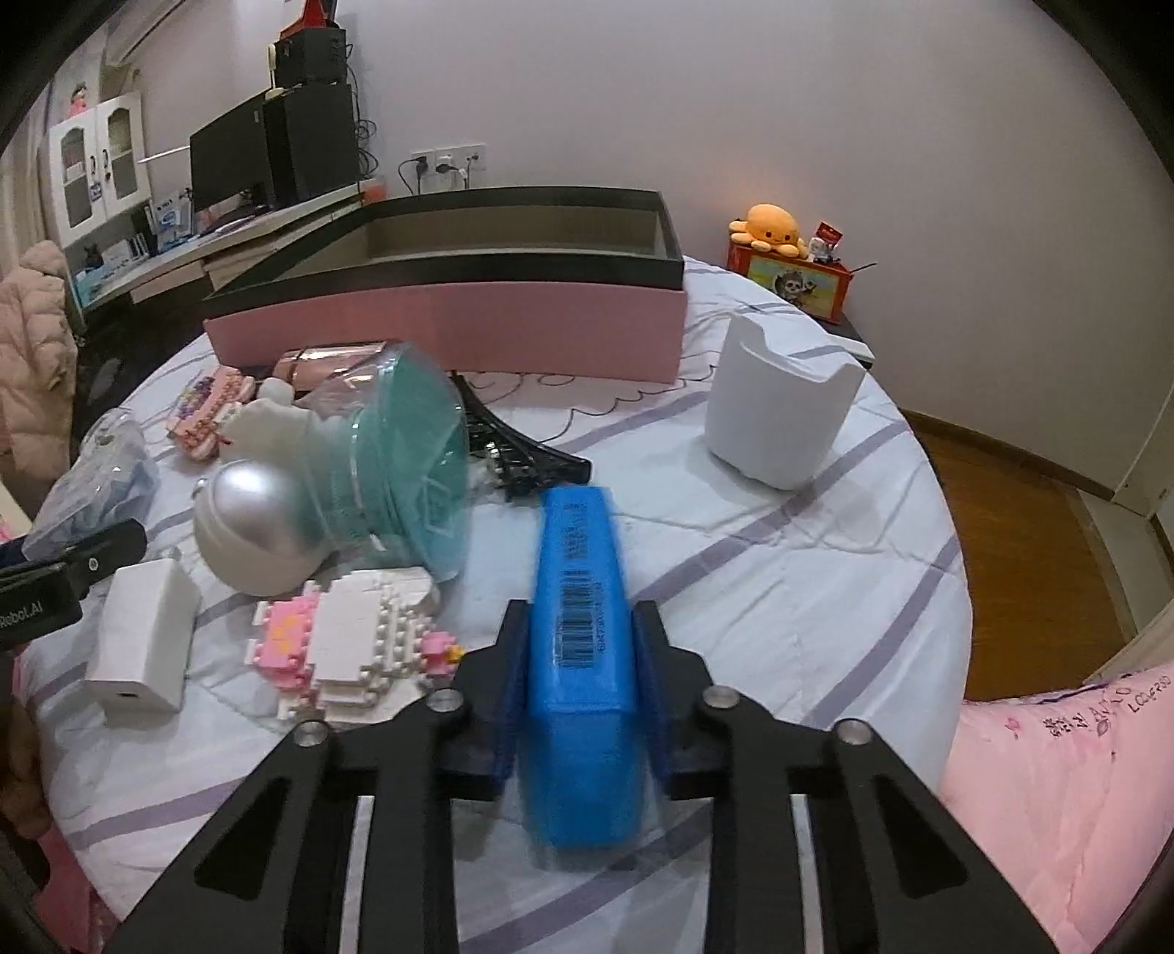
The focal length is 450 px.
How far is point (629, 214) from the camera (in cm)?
33.3
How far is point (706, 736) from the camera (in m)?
0.072
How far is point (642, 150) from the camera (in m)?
0.969
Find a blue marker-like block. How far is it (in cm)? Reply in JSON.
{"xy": [580, 753], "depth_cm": 8.2}
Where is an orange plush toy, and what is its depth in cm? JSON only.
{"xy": [768, 230], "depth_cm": 90.5}
